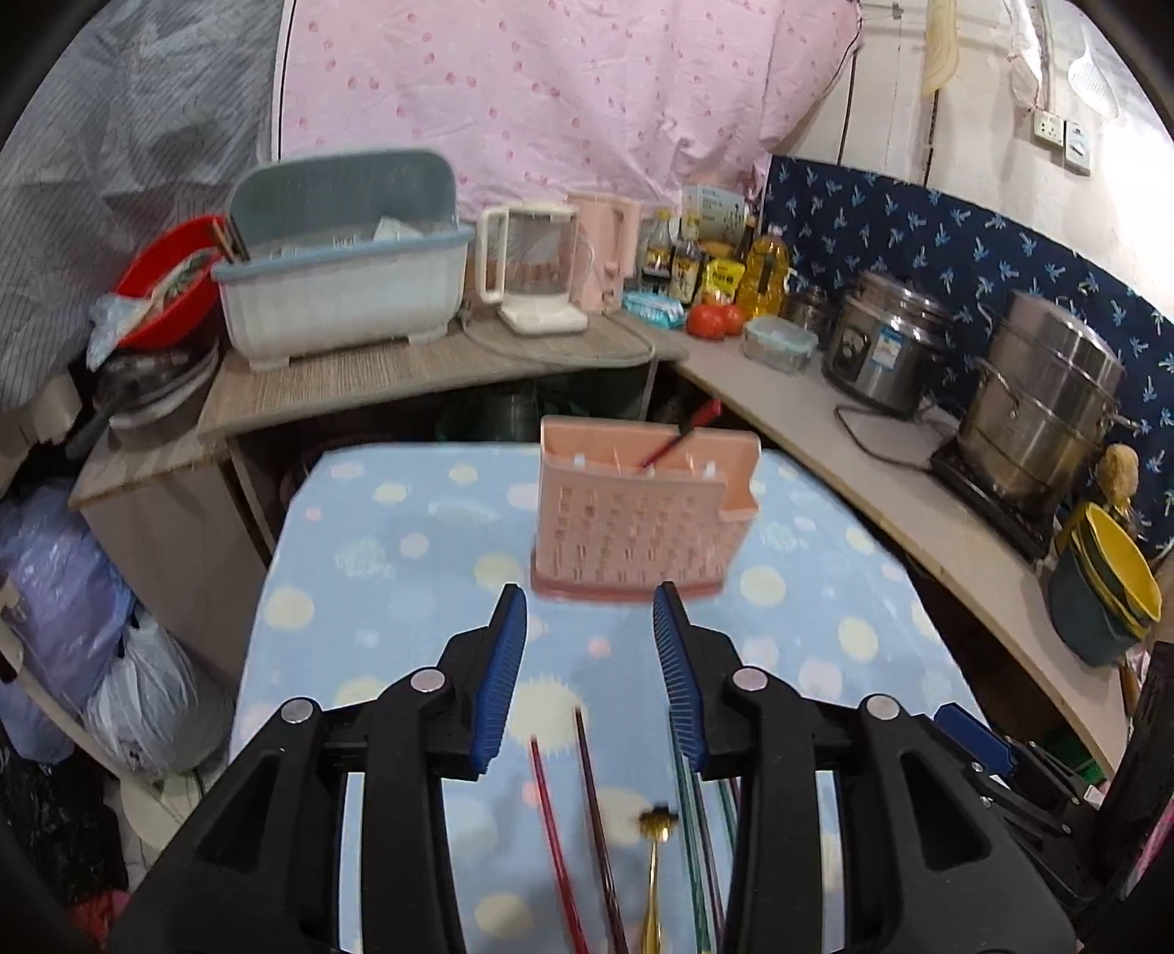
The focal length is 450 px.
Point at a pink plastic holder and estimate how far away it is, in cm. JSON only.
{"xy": [642, 505], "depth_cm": 33.7}
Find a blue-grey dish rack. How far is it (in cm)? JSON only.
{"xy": [344, 287], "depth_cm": 52.8}
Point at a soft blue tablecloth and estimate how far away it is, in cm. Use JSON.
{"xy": [382, 557], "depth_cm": 40.1}
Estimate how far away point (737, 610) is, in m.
0.405
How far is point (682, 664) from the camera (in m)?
0.089
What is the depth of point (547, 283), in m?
0.743
